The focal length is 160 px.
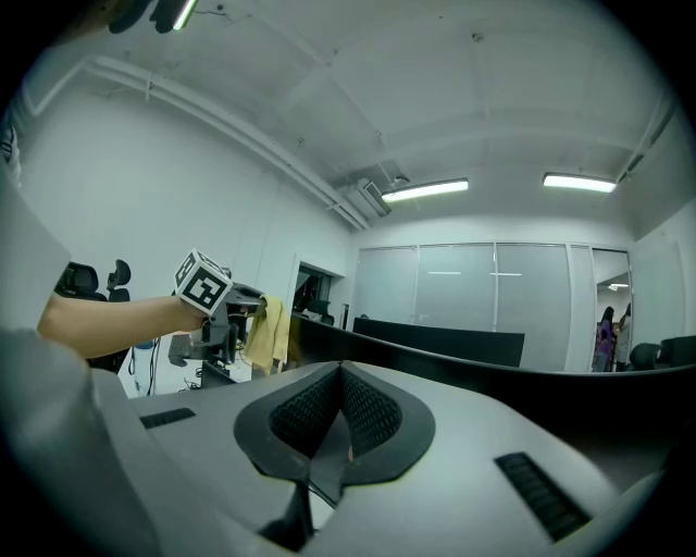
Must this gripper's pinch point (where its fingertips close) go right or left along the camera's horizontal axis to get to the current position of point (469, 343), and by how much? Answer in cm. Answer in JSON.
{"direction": "right", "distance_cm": 39.6}

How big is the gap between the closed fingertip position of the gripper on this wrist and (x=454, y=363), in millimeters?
108

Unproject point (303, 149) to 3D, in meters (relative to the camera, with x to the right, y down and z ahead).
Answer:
(-0.673, -2.087, 2.200)

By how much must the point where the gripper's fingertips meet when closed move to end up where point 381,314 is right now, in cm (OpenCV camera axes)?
(61.7, 56.3, 267.0)

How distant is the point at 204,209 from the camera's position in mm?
1393

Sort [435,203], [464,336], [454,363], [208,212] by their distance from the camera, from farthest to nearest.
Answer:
[435,203]
[208,212]
[464,336]
[454,363]

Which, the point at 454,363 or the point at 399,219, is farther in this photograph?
the point at 399,219

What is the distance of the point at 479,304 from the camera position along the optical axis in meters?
1.915

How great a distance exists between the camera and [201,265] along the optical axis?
7.83 inches

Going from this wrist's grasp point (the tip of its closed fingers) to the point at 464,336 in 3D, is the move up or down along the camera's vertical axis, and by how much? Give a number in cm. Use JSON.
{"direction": "down", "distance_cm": 12.7}

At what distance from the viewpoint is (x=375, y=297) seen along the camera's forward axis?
9.509ft

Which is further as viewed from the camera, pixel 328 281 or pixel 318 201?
pixel 328 281

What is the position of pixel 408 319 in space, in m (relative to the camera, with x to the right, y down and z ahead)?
(0.993, 0.635, 2.485)

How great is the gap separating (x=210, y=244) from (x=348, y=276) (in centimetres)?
242.0

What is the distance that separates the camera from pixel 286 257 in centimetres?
230.1

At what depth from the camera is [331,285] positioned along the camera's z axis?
3.552 m

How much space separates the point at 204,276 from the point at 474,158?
3.325m

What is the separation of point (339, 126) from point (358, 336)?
271.1 cm

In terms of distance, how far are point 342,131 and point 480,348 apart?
2.778 m

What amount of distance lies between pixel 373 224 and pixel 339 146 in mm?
1587

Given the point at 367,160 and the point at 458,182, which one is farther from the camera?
the point at 367,160

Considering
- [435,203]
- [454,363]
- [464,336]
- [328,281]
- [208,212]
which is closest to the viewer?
[454,363]

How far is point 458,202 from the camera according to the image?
7.529ft

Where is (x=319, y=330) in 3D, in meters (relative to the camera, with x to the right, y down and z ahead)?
(-0.041, 0.078, 0.245)

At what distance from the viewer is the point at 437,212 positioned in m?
2.491

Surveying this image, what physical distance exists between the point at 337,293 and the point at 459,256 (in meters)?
2.334

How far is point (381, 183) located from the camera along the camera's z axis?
2856 millimetres
